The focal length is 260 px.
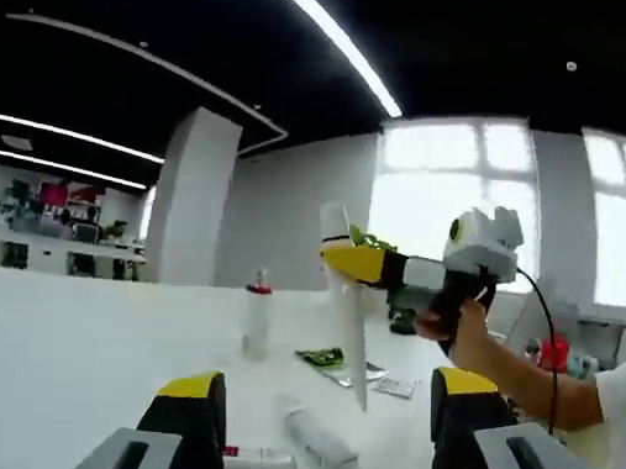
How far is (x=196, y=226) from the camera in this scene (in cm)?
274.3

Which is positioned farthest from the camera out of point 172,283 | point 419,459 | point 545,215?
point 172,283

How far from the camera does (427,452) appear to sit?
18.0 cm

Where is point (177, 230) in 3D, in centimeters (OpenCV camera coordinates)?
(-147.5, -6.7, 255.8)

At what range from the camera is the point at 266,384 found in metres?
0.325

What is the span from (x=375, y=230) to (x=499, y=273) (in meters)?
2.424

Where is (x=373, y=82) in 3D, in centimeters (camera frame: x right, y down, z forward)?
(51.0, -134.2, 195.1)

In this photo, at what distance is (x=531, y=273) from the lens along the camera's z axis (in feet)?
5.453

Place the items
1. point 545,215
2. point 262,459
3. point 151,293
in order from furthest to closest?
point 545,215 > point 151,293 > point 262,459

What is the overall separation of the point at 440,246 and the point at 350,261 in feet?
7.524

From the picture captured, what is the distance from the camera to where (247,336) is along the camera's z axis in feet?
1.410

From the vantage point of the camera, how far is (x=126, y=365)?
260 millimetres

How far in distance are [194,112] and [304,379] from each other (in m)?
3.191

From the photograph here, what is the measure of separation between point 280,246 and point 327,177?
1.014 metres

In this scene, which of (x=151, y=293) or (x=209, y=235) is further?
(x=209, y=235)

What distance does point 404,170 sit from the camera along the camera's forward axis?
2.520 metres

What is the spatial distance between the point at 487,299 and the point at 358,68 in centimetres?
215.6

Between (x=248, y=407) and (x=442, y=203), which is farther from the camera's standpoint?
(x=442, y=203)

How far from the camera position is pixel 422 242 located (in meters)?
2.295

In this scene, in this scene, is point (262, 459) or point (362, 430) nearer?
point (262, 459)

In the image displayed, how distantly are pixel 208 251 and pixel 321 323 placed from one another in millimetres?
2429

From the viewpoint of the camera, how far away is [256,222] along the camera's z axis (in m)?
3.559

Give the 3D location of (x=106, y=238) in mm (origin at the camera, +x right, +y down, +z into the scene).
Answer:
(-3690, -2, 3574)
